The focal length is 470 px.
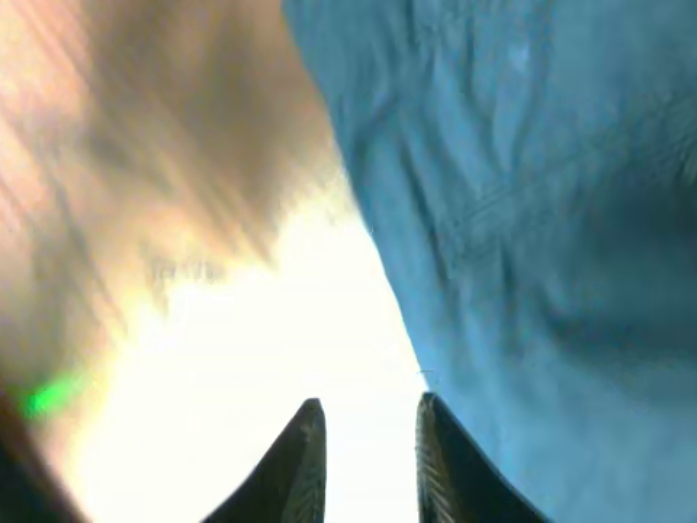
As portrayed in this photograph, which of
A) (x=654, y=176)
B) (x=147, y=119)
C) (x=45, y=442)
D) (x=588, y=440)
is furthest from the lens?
(x=45, y=442)

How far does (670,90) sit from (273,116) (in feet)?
0.444

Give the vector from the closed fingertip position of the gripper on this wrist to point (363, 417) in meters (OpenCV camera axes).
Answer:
(0.003, 0.029, 0.098)

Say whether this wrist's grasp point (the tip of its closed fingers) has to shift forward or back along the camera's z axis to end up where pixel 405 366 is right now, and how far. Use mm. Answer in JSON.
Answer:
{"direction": "forward", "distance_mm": 87}

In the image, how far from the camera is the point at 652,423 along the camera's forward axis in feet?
0.496

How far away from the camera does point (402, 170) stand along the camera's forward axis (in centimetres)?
17.1

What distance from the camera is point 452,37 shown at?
0.515 ft

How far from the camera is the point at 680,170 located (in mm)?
136

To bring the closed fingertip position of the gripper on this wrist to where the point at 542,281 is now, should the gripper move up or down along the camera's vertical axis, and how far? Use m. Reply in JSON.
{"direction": "up", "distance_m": 0.028}

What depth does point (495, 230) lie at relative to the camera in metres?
0.160

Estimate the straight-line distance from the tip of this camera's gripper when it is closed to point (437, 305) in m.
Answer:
0.085

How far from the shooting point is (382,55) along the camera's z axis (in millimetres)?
167

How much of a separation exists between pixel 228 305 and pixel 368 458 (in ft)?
0.289

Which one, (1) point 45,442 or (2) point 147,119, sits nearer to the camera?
(2) point 147,119

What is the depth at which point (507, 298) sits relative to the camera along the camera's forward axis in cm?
16.2

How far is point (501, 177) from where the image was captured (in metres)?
0.158

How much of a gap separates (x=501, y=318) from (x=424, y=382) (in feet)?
0.129

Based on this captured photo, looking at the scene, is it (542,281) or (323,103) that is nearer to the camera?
(542,281)

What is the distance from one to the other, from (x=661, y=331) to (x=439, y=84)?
0.109m

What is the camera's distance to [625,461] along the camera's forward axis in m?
0.156

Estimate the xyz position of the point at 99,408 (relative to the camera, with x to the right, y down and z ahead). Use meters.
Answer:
(-0.130, 0.077, 0.251)

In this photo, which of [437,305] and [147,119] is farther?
[147,119]

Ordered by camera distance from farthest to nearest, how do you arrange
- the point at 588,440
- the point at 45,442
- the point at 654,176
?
the point at 45,442
the point at 588,440
the point at 654,176

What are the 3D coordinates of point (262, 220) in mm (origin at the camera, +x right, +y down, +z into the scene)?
(-35, -17, 196)

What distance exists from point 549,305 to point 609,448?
0.054 metres

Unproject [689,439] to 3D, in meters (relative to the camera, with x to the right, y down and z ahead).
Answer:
(0.111, 0.058, 0.148)

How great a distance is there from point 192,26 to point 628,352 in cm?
20.5
